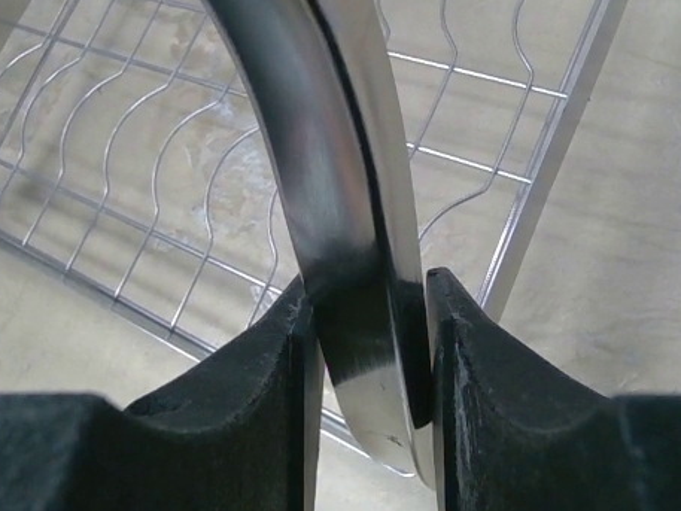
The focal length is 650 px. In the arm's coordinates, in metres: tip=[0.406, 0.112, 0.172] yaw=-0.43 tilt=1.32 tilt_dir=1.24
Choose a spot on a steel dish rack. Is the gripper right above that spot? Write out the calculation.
Steel dish rack: pixel (75, 139)
Spot straight below the gripper: (511, 380)
Gap right in the image: about -0.274 m
Gap up in the image: about 0.171 m
Image right, in the arm's axes = (cos(yaw), sin(yaw)) = (cos(-0.43), sin(-0.43)) = (0.909, -0.417)
Image up, in the arm's axes = (-sin(yaw), cos(yaw)) = (0.417, 0.909)
Move = gap right * image right + gap up * image up = -0.274 * (0.909, -0.417) + 0.171 * (0.417, 0.909) = (-0.178, 0.270) m
Goal = tip + move = (0.406, 0.112) + (-0.178, 0.270) = (0.228, 0.382) m
Distance to move = sqrt((-0.178)^2 + 0.270^2) = 0.323 m
Lined up (within 0.02 m)? 0.323 >= 0.02, so no
